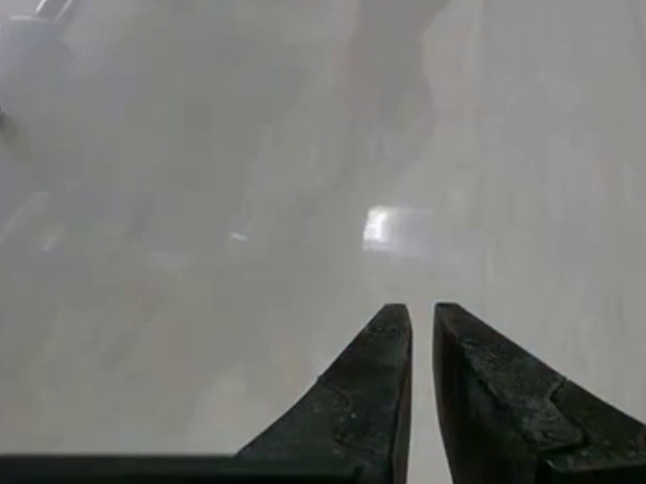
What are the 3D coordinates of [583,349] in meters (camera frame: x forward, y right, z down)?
(0.210, 0.094, 0.038)

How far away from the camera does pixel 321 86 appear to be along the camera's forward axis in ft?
0.984

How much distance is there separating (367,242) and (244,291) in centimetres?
5.3

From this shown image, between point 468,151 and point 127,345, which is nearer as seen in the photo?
point 127,345

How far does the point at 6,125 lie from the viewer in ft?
1.032

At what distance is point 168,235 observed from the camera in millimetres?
263

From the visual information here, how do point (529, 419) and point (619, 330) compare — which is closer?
point (529, 419)

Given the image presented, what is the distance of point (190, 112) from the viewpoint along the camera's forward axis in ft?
0.991

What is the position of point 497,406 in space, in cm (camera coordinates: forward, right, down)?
(6.9, 2.0, 1.9)

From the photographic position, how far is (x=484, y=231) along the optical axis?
0.793 feet

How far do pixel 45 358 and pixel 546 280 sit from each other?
0.195 m

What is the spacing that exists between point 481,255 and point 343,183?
69 millimetres

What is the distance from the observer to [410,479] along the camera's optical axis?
0.196m

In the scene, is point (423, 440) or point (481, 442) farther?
point (423, 440)

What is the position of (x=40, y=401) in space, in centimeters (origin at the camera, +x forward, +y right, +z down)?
(23.0, -10.4, 5.9)

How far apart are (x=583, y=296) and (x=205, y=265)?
15.0 centimetres

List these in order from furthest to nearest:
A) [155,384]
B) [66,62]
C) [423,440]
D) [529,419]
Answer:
[66,62] > [155,384] > [423,440] > [529,419]

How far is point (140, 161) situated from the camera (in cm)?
28.9

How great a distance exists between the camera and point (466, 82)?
288 mm

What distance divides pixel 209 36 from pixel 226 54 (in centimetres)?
2.0

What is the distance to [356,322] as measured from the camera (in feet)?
0.750

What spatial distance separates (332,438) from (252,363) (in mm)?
168

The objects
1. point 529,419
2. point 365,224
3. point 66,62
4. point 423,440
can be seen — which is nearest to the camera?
point 529,419
